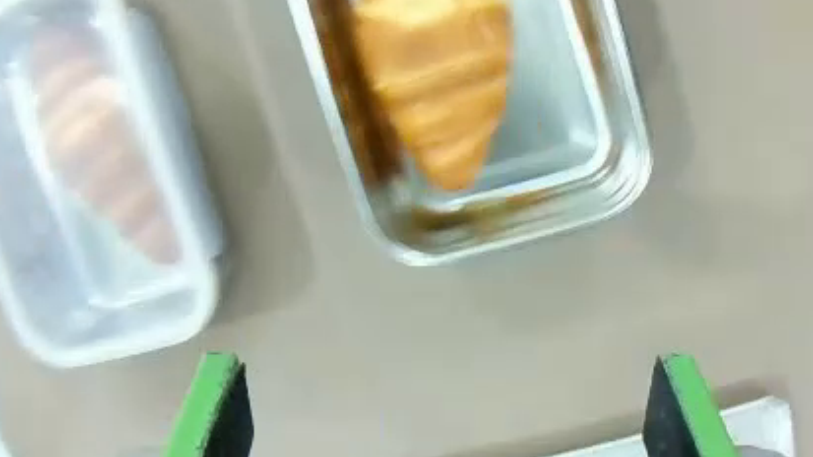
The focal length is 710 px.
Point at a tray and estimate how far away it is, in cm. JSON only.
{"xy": [571, 158], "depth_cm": 34.6}
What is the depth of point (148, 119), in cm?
30.3
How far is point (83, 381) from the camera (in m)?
0.405
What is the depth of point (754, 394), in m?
0.361
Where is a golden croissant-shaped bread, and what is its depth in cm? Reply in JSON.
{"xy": [432, 10], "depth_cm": 29.4}
